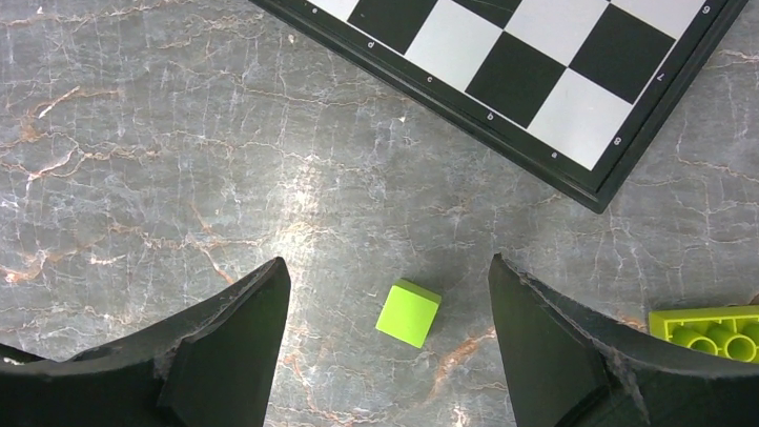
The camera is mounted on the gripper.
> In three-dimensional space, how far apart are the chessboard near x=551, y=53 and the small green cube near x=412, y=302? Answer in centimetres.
I'd say 13.7 cm.
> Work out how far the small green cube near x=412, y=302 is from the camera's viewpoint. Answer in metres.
Close to 0.223 m.
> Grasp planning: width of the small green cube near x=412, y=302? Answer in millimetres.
The small green cube near x=412, y=302: about 24 mm.
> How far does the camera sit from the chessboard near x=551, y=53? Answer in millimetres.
Approximately 216 mm.
